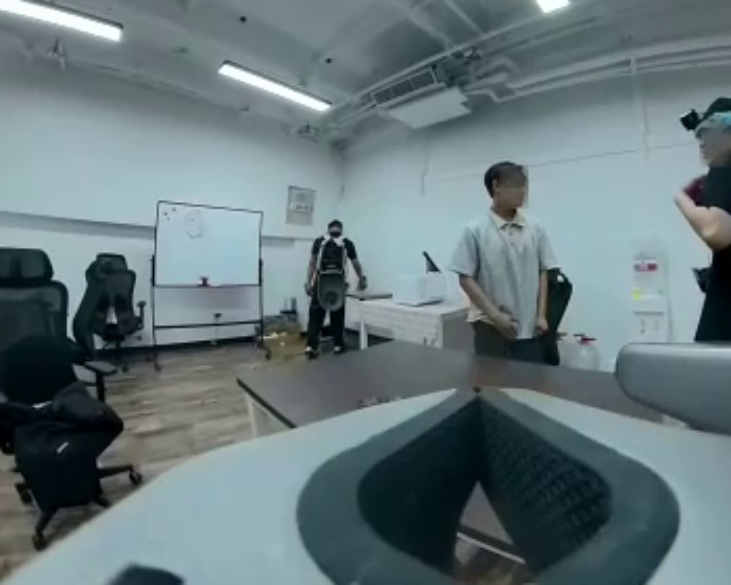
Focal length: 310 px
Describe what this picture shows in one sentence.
Three people stand in a white-walled room with desks, office chairs and a whiteboard, seen past a pale gripper in the foreground.

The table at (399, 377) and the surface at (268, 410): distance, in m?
about 0.44 meters

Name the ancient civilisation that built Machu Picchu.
The Inca

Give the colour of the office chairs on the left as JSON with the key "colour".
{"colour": "black"}

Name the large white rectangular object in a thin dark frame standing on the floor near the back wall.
It is a whiteboard on a stand.

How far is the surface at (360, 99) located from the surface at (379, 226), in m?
about 1.74 meters

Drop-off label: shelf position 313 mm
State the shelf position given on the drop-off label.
313 mm

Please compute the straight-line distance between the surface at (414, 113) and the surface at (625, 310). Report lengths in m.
about 3.01 meters

